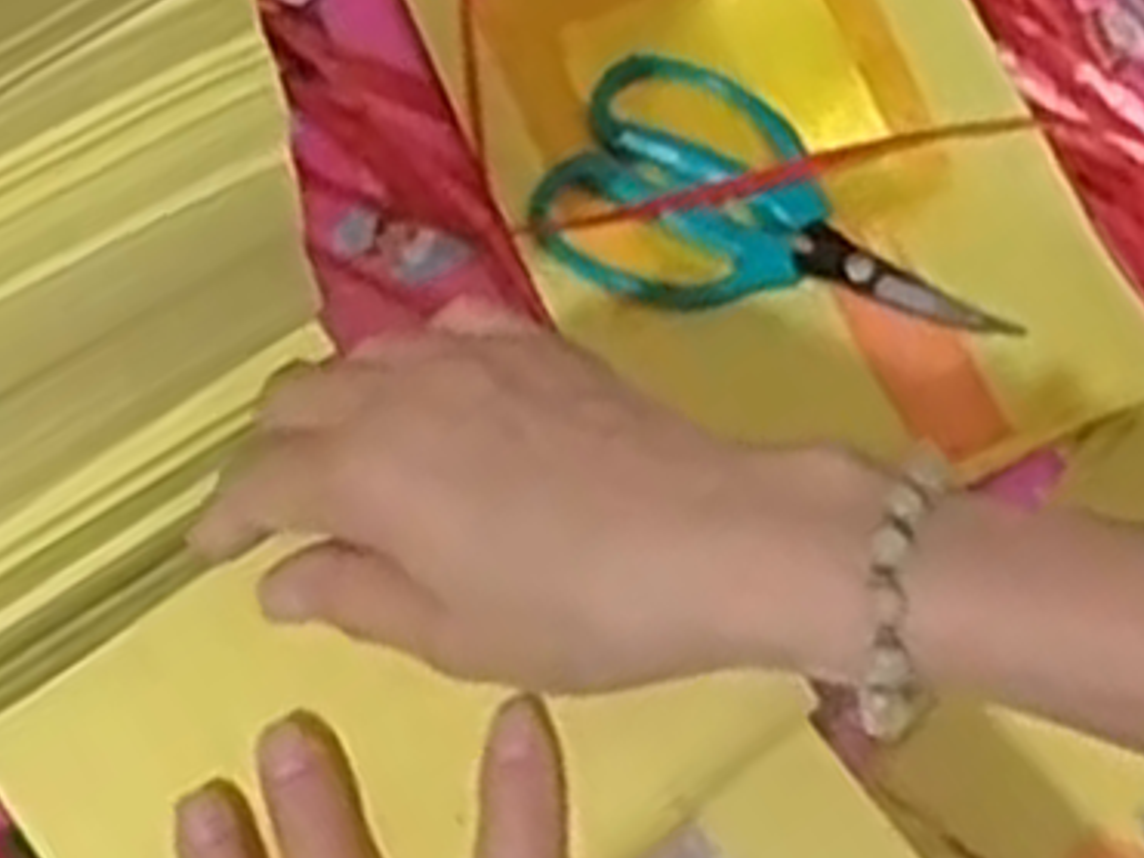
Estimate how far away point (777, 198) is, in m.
0.69
